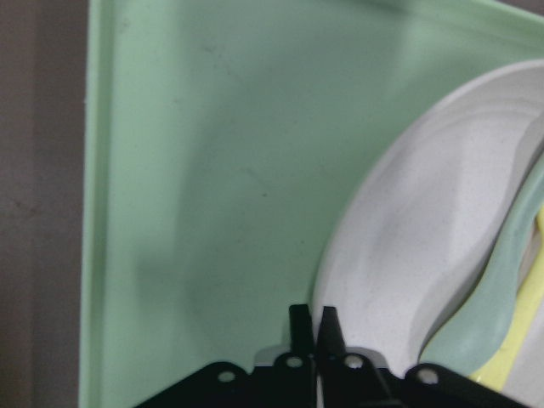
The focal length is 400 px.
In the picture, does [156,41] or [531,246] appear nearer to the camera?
[156,41]

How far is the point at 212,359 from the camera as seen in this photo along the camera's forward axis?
7.55 inches

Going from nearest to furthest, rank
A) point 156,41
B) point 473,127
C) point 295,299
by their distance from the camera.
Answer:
point 156,41 < point 473,127 < point 295,299

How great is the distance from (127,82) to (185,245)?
7.1cm

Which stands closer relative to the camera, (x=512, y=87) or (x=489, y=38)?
(x=512, y=87)

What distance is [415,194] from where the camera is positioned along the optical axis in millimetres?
181

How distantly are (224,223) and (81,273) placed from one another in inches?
2.46

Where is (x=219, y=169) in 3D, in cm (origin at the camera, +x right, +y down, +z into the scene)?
(-2.6, -1.5, 17.5)

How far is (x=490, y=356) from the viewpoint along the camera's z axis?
0.666 ft

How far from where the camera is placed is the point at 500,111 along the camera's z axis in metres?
0.18

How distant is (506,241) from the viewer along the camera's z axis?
0.640ft

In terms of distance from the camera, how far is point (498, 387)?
8.42 inches

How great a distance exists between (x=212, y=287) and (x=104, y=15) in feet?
0.39

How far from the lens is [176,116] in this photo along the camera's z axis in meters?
0.16

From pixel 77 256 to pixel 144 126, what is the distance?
5.9cm

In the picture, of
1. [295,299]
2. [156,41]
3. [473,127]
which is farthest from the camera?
[295,299]

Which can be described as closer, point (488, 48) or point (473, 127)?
point (473, 127)

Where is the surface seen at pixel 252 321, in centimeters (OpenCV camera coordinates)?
(-1.3, 5.8, 19.5)

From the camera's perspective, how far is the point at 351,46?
0.19m

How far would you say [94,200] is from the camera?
0.16m

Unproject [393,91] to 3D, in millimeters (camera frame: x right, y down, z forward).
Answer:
(57, -56, 198)

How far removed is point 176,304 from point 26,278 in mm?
60

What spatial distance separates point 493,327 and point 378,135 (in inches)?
4.44
